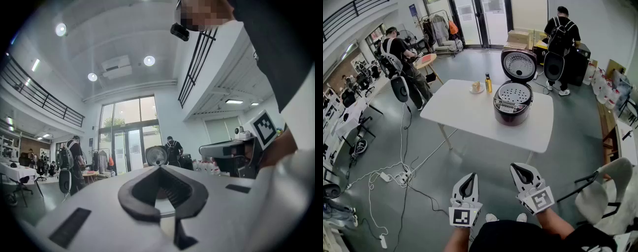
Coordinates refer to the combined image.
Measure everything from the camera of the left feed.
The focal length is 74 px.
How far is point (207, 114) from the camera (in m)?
3.542
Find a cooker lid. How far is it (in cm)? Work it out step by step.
Pixel: (157, 155)
Endpoints: (145, 155), (167, 155)
Apparent size = 167 - 145 = 22 px
True size ≈ 25.8 cm
Distance from the camera = focal length × true size / apparent size = 74 × 25.8 / 22 = 86.8 cm
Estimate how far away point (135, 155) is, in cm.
331.3
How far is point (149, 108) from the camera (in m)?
4.043
